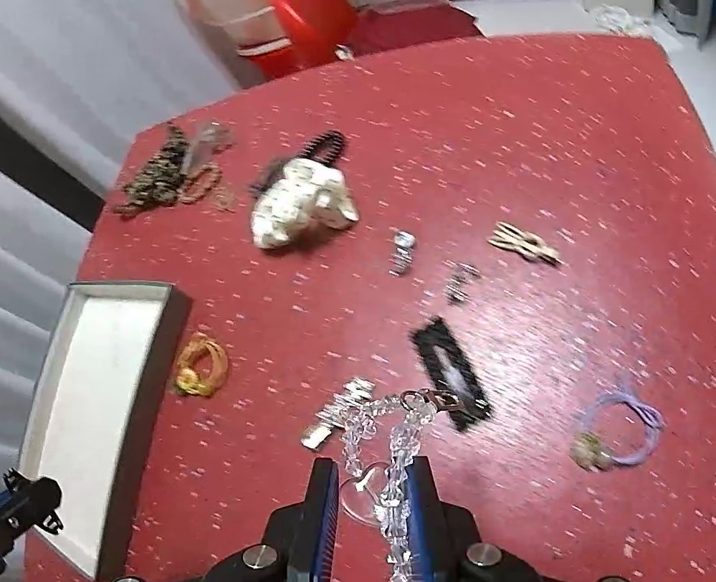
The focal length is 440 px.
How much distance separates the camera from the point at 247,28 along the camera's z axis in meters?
1.040

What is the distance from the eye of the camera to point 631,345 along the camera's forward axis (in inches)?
9.94

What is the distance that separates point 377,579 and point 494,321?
19.3 centimetres

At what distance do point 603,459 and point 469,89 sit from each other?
1.205ft

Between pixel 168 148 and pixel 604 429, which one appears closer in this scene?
pixel 604 429

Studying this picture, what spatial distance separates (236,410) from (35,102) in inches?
28.06

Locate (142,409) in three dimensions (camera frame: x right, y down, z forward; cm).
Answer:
(-19.6, 10.0, 35.4)

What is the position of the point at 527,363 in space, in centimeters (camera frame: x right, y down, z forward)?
(11.2, 4.6, 27.5)

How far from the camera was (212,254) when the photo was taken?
433 mm

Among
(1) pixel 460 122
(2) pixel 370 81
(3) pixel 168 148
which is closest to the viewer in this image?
(1) pixel 460 122

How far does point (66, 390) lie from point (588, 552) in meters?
0.551

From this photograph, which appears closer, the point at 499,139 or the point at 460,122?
the point at 499,139

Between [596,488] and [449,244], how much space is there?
20.7 cm

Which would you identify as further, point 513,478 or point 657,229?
point 657,229

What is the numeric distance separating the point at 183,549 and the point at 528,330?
0.323m

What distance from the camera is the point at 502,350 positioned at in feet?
0.936

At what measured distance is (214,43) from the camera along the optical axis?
1.094 metres

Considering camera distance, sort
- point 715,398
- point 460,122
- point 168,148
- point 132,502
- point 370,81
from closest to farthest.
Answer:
1. point 715,398
2. point 132,502
3. point 460,122
4. point 370,81
5. point 168,148

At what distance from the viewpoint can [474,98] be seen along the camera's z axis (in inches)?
15.97

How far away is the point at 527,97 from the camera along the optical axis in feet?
1.259

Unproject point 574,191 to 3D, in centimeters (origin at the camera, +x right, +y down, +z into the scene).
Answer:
(17.2, -8.6, 32.0)

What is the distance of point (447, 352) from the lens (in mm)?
294

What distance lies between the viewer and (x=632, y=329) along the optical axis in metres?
0.257
